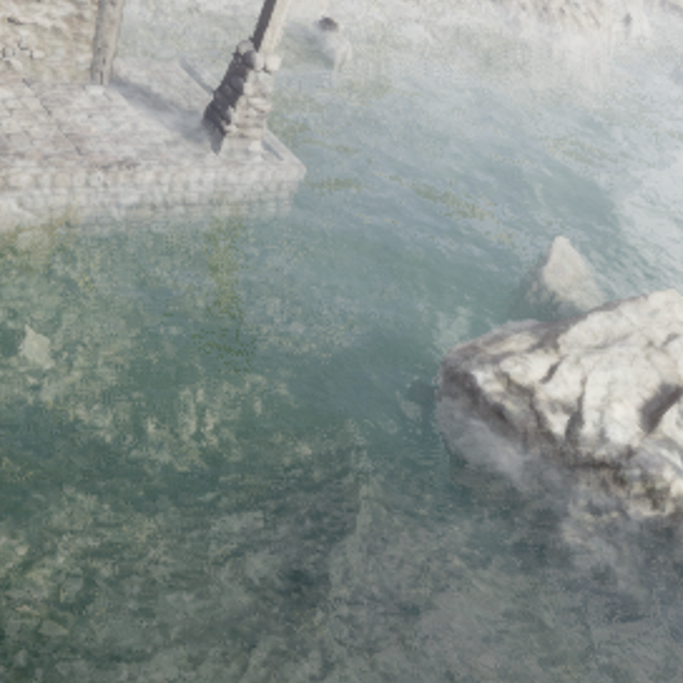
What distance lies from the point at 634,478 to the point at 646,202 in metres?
11.6

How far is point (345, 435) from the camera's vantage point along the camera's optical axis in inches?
434

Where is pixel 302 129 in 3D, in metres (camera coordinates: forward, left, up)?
(16.79, 0.94, 4.09)

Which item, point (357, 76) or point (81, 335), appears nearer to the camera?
point (81, 335)

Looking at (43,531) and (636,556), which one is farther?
(636,556)

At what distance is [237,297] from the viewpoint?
40.5 feet

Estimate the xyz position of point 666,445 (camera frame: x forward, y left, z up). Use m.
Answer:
(10.78, -3.80, -1.36)

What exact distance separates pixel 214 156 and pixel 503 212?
21.7 ft

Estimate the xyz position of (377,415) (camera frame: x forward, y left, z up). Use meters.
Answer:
(11.59, -0.43, -1.09)

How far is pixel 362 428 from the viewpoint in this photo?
11260mm

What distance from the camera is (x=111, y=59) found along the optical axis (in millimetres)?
13787

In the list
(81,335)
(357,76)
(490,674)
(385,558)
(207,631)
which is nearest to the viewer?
(207,631)

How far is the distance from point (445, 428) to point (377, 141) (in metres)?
7.79

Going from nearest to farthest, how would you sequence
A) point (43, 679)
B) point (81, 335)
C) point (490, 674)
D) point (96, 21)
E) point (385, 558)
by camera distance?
point (43, 679) < point (490, 674) < point (385, 558) < point (81, 335) < point (96, 21)

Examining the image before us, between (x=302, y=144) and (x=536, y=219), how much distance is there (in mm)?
5030

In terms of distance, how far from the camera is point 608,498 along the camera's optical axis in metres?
10.4

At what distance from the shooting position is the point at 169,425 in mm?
9873

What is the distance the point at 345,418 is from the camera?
1128 centimetres

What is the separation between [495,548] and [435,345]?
3.69m

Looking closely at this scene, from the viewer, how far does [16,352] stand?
31.6 feet

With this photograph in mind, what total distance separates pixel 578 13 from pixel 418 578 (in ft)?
64.7

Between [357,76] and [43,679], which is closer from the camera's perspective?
[43,679]

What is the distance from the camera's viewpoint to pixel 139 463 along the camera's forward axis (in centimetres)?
922
